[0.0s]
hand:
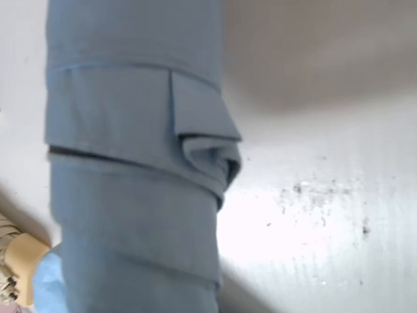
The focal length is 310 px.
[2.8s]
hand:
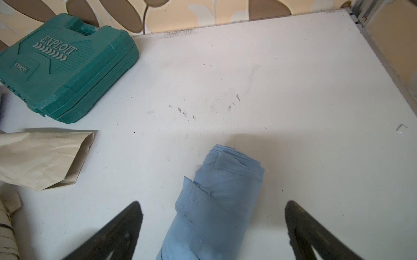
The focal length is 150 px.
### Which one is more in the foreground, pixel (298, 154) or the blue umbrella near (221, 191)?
the blue umbrella near (221, 191)

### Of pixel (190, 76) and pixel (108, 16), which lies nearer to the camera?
pixel (190, 76)

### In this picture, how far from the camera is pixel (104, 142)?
approx. 23.9 cm

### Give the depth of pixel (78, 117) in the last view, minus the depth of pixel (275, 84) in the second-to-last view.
12.5 cm

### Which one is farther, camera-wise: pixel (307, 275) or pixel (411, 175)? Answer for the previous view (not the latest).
pixel (307, 275)

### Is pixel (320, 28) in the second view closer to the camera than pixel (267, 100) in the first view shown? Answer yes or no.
no

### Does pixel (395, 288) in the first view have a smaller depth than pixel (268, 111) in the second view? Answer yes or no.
yes

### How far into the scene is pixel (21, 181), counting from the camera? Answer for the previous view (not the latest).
approx. 20.2 cm

